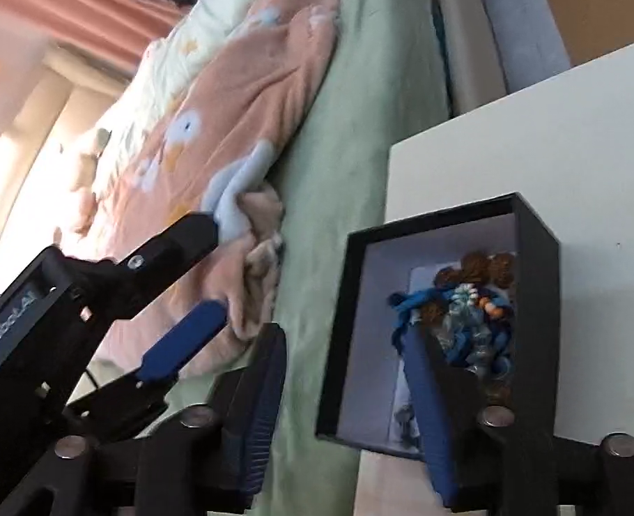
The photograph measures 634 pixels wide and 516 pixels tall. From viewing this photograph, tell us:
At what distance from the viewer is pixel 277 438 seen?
310mm

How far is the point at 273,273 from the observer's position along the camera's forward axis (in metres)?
0.39

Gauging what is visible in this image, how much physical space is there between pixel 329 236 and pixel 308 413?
14.4 centimetres

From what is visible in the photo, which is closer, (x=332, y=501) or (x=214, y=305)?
(x=214, y=305)

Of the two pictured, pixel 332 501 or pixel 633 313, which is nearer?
pixel 633 313

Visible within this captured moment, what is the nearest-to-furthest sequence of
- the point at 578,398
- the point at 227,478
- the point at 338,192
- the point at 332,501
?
1. the point at 227,478
2. the point at 578,398
3. the point at 332,501
4. the point at 338,192

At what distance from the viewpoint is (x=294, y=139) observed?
0.47m

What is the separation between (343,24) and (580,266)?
455 millimetres

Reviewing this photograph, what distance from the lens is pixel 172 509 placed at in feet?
0.18

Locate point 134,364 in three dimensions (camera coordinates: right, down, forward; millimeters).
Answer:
(-214, 126, 460)

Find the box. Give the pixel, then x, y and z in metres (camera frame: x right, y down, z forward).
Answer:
(537, 305), at (0.091, 0.021, 0.161)

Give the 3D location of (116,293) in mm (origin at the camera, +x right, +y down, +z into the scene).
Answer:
(-68, 13, 135)

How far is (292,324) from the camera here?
347 mm

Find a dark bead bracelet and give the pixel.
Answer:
(405, 419)

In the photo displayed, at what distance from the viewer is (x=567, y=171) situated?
0.20 meters

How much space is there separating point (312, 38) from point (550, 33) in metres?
0.60

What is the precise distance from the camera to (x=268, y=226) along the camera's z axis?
0.42 m

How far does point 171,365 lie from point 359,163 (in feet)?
0.77

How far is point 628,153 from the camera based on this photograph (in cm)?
17.6
